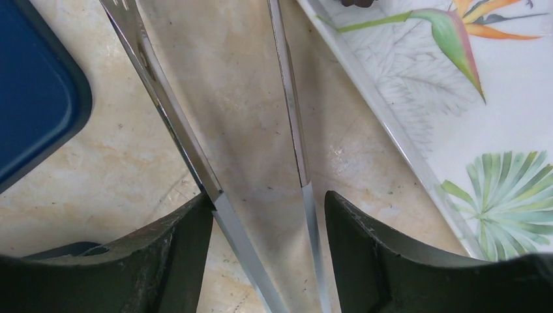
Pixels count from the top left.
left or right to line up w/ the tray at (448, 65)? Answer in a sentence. To center on the tray at (448, 65), the arm must translate right.
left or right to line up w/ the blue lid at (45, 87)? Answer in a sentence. To center on the blue lid at (45, 87), the arm must translate left.
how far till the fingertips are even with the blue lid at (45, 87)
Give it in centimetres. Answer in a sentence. The remaining forward travel before the fingers are even with the blue lid at (45, 87) is 2.6 cm.
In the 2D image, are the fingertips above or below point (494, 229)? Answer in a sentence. The fingertips appear above point (494, 229) in the 2D image.
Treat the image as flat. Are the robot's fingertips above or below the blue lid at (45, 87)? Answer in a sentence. In the image, the robot's fingertips are below the blue lid at (45, 87).
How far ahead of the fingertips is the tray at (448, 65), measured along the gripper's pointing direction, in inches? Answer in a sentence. The forward offset of the tray at (448, 65) from the gripper's fingertips along the approach axis is 1.5 in.
